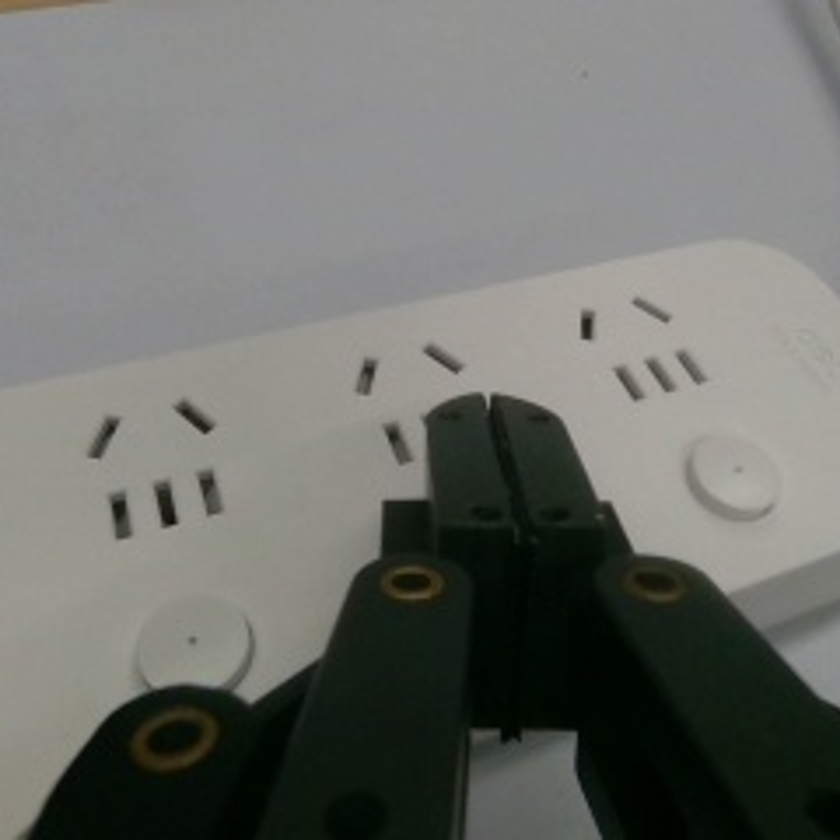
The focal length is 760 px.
Question: Tell me how far into the scene the round white button @ column 733, row 467 sits, measured from the camera. In m, please. Round it. Leave out the unit.
Answer: 0.12

